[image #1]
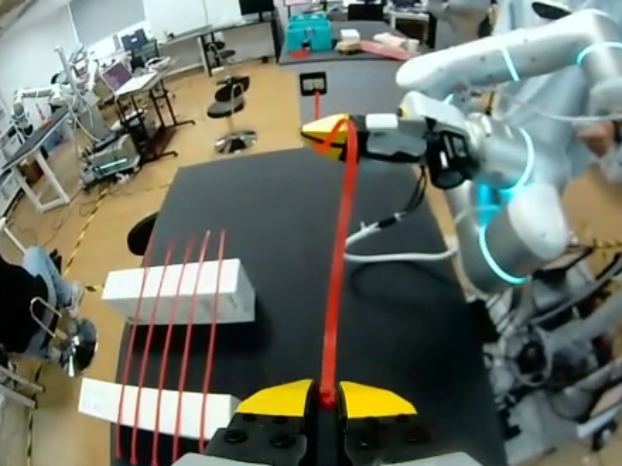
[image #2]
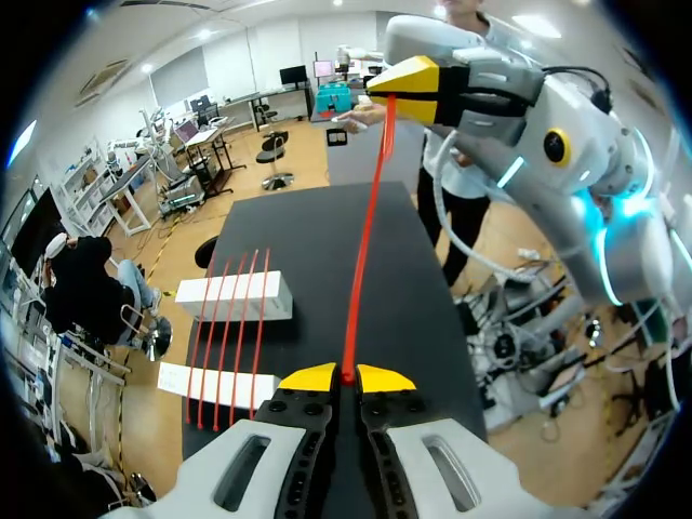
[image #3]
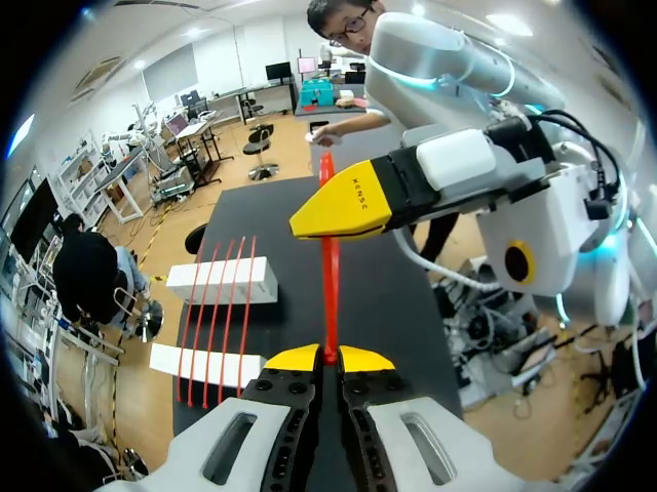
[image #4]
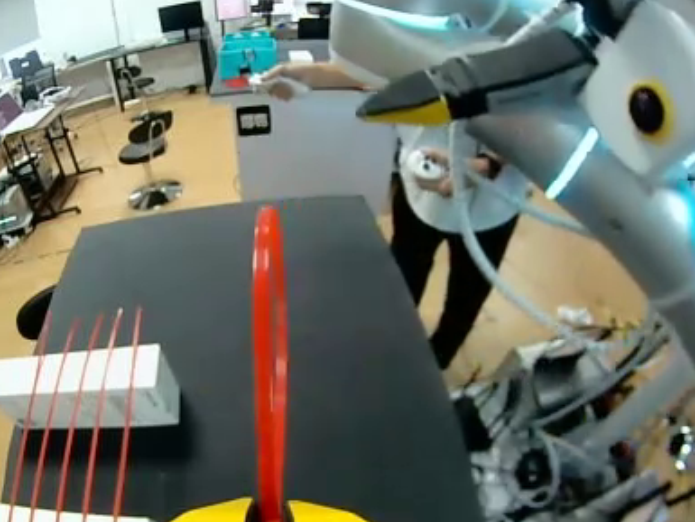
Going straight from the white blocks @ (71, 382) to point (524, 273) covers 2.14m.
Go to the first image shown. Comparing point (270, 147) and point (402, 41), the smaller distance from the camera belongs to point (402, 41).
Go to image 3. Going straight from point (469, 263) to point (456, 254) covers 0.47m.
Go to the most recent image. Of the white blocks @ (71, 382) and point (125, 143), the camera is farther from point (125, 143).
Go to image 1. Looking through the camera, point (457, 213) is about 0.43m away.
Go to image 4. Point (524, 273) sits 2.02m from the camera.
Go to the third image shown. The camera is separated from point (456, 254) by 1.52m.
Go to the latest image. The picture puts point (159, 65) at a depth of 3.81m.
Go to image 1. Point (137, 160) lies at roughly 2.36m from the camera.
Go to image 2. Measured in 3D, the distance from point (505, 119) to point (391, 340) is 0.46m.
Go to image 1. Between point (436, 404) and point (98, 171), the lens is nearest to point (436, 404).
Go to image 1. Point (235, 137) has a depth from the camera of 2.40m.
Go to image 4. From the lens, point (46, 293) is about 0.72m away.
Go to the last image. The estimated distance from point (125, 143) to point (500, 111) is 3.72m.
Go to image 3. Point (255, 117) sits 3.81m from the camera.
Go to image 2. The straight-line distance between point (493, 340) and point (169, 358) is 2.12m.
